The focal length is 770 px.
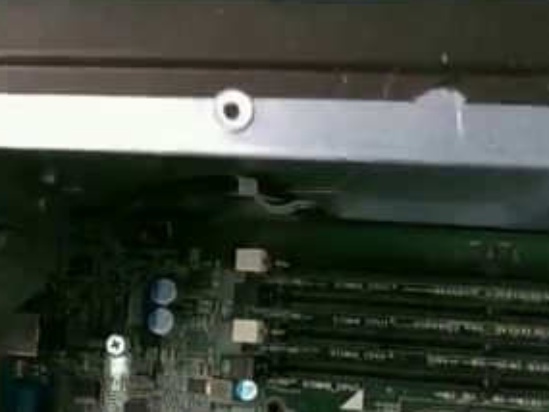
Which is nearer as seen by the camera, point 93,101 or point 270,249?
point 93,101

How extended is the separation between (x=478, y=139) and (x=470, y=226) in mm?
150

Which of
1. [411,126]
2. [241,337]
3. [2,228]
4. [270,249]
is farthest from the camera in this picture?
[270,249]

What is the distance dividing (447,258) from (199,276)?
74 millimetres

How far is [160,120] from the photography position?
88mm

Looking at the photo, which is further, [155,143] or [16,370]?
[16,370]

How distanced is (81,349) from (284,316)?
64 millimetres

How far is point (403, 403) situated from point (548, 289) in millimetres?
53

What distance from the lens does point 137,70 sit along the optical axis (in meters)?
0.09

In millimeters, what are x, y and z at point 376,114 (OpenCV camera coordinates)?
(11, -10, 87)

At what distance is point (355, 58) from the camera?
86mm

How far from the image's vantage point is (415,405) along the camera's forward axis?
22.5 centimetres

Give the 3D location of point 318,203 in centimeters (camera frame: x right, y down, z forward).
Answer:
(1.2, -0.1, 22.2)

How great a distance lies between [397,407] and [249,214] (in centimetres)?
7.1

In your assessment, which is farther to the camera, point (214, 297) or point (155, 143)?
point (214, 297)

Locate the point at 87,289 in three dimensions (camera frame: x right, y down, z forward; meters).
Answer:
(-0.059, 0.026, 0.235)

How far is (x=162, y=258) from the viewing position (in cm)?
23.5

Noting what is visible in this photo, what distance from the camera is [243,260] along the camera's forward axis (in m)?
0.22

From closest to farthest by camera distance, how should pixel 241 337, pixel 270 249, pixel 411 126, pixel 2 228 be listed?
pixel 411 126 → pixel 2 228 → pixel 241 337 → pixel 270 249

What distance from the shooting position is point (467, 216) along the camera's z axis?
225 mm

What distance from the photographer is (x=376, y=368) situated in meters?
0.23

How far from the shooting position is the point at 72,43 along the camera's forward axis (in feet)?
0.29
